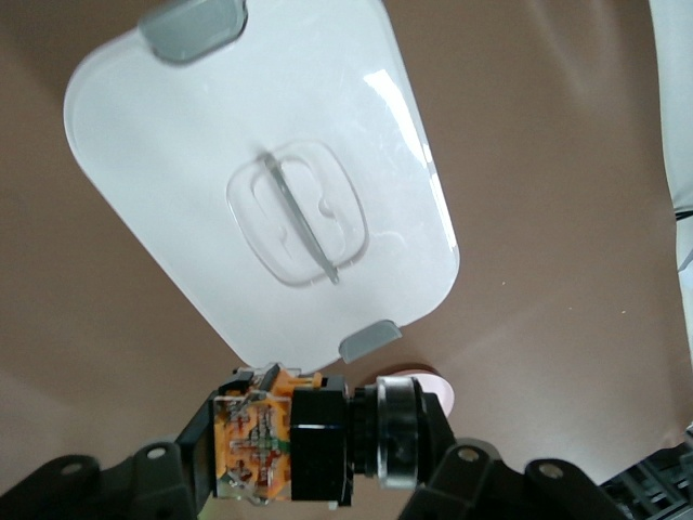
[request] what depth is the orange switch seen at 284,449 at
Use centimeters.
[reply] 13.1cm
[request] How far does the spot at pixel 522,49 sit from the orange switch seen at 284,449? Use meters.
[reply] 0.506m
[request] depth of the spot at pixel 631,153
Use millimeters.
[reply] 589mm
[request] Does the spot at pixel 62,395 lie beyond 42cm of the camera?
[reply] yes
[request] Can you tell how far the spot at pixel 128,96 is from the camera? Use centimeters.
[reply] 26.8cm
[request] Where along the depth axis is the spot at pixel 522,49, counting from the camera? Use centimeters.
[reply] 47.4cm
